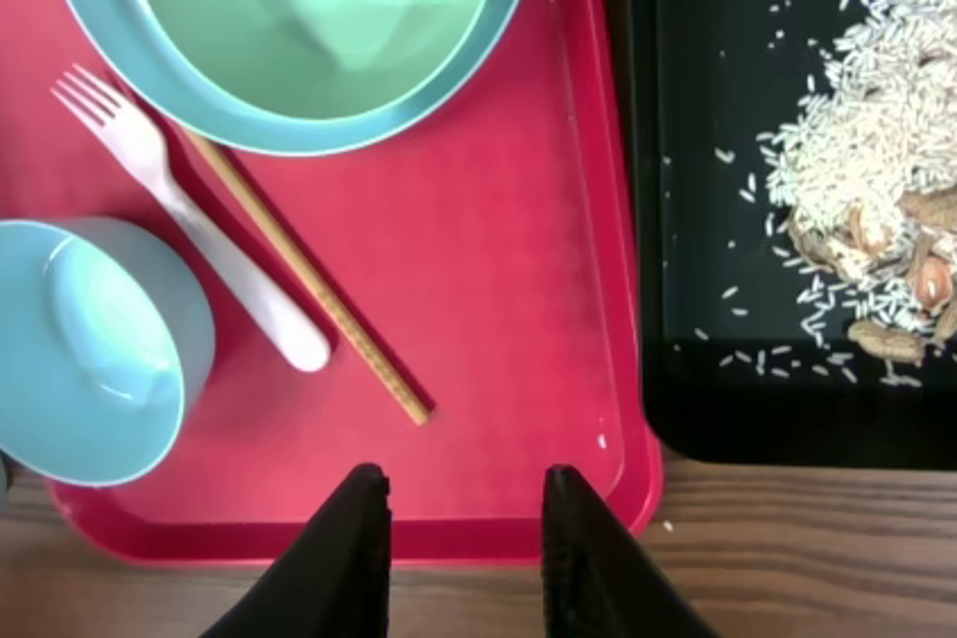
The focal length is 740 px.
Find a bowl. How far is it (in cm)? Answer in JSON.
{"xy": [64, 345], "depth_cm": 34.9}
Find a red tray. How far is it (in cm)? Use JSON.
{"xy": [516, 231], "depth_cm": 28.7}
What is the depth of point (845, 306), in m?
0.27
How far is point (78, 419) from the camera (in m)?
0.34
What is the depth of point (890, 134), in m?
0.24
